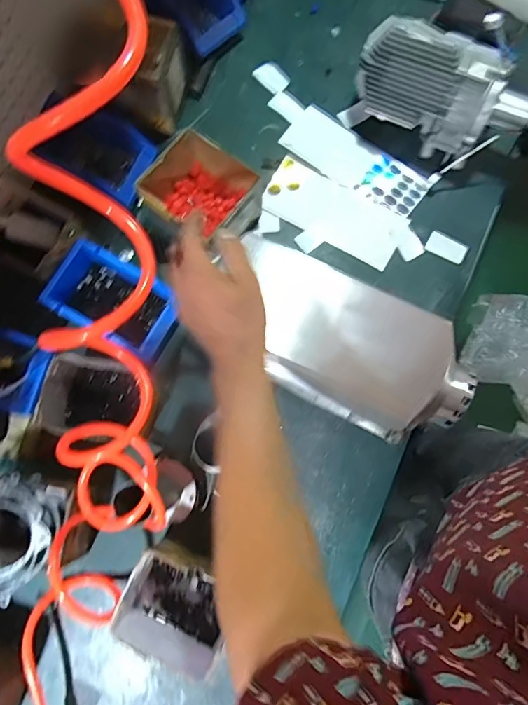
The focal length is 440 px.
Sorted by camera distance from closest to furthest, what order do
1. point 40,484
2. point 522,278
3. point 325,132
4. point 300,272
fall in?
point 300,272, point 40,484, point 325,132, point 522,278

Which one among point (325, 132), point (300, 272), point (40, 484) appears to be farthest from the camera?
point (325, 132)

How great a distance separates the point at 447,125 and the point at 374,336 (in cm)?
41.1

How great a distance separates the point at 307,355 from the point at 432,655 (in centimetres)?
33.2

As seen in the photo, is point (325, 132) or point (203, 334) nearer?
point (203, 334)

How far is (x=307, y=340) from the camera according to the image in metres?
0.51

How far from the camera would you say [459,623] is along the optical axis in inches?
9.35

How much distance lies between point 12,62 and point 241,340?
0.58 m

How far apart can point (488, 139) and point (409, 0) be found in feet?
1.16

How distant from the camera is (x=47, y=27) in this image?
0.63m

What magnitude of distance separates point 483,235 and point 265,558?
0.67 metres

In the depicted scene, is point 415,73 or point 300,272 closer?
point 300,272

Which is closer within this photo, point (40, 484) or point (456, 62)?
point (40, 484)

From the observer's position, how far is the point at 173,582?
64.8 cm

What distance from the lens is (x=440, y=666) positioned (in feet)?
0.63

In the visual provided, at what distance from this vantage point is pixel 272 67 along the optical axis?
798 millimetres

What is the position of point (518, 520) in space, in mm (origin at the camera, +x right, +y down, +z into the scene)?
(151, 99, 261)

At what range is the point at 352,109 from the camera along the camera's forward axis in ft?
2.57

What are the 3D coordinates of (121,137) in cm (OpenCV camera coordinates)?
(-23.3, -35.2, 71.9)

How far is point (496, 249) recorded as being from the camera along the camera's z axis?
1.64 m

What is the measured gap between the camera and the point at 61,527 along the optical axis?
1.844 feet

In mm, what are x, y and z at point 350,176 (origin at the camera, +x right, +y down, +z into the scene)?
(151, -307, 767)

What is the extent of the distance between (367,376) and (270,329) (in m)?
0.12
